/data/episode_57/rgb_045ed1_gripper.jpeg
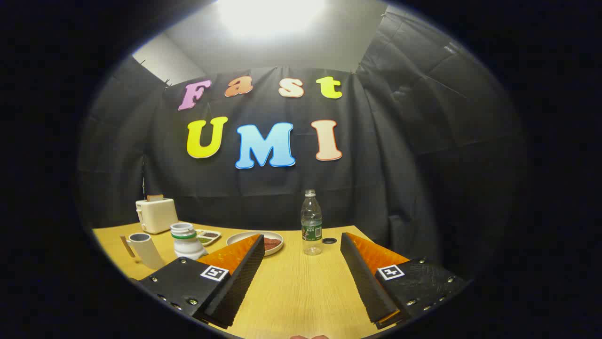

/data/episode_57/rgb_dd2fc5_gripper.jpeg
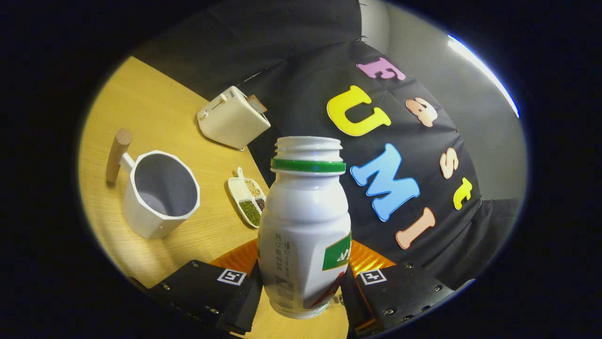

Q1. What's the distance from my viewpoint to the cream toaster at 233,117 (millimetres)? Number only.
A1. 341

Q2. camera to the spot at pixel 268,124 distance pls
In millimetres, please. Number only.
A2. 461

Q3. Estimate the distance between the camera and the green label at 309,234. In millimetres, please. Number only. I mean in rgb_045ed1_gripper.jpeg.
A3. 409

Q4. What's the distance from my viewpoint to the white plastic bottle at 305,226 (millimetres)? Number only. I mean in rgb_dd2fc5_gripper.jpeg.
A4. 68

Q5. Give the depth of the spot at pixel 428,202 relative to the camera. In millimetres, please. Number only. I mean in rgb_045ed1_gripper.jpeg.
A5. 615

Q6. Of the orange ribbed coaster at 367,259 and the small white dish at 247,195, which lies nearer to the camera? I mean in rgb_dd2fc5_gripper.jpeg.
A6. orange ribbed coaster

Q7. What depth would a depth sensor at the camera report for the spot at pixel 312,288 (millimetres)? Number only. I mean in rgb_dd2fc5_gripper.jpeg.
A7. 69

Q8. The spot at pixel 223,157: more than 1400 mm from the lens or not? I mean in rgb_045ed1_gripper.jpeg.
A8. no

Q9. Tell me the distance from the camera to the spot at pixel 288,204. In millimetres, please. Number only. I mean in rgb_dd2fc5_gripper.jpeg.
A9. 72

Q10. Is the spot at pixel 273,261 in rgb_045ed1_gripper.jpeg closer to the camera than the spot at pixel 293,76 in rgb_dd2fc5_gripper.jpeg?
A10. yes

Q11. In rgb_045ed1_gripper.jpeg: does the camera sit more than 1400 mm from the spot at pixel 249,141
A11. no

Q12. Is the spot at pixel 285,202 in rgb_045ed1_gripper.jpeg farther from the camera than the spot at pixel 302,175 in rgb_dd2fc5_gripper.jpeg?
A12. yes

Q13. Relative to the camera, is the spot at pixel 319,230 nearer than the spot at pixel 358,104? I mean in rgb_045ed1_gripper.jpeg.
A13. yes

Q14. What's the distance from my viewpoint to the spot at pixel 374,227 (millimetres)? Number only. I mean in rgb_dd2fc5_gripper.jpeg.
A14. 626

